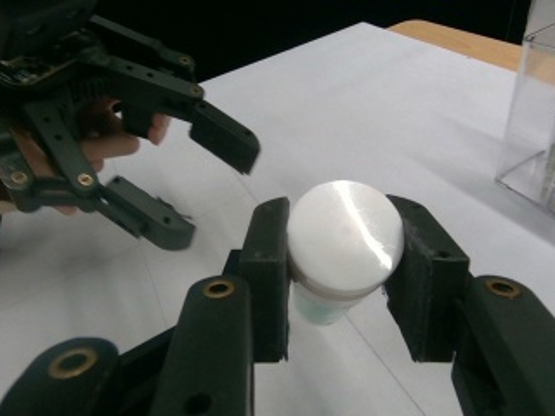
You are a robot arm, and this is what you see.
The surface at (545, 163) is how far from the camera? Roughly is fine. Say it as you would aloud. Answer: Two hundred fourteen millimetres.
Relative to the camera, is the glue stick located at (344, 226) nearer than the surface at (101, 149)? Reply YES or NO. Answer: YES.
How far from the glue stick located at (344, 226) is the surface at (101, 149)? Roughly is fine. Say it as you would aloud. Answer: One hundred eighty-two millimetres.
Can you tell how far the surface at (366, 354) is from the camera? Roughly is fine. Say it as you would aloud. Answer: One hundred ninety millimetres.
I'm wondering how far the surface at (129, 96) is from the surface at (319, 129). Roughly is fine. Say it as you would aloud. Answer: Two hundred one millimetres.
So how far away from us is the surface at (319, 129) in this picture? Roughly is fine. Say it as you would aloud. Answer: Three hundred fifty-six millimetres.
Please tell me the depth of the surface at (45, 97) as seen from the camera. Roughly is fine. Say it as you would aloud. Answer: One hundred sixty-nine millimetres.
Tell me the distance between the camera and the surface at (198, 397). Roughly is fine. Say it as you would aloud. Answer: Forty-eight millimetres.
